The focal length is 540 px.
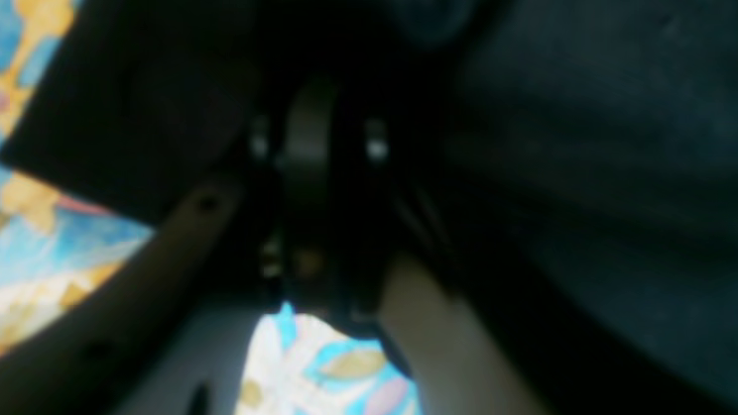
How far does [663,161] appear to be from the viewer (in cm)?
12.3

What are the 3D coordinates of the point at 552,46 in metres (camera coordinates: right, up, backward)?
(0.036, 0.032, -0.107)

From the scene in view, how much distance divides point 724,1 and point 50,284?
15.9 centimetres

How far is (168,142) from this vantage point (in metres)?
0.11

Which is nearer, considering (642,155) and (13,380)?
(13,380)

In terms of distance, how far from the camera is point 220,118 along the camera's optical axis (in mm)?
106

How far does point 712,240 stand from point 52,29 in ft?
0.50

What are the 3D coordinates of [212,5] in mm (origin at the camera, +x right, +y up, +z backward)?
(-30, 38, -98)

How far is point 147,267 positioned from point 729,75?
0.12 meters

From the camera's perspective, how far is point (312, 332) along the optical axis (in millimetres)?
142

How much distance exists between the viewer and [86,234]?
120 millimetres

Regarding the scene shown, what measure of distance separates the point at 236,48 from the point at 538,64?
0.196ft

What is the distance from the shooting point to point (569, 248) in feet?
0.43

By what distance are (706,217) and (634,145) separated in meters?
0.03

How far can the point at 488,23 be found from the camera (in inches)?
4.07

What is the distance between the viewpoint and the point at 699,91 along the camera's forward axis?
11.6cm

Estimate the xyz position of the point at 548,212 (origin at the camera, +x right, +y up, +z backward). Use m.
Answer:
(0.040, -0.001, -0.126)

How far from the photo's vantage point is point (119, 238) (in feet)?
0.40

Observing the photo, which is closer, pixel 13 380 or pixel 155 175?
pixel 13 380

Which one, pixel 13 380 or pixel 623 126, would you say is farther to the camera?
pixel 623 126

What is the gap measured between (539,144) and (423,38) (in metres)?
0.04
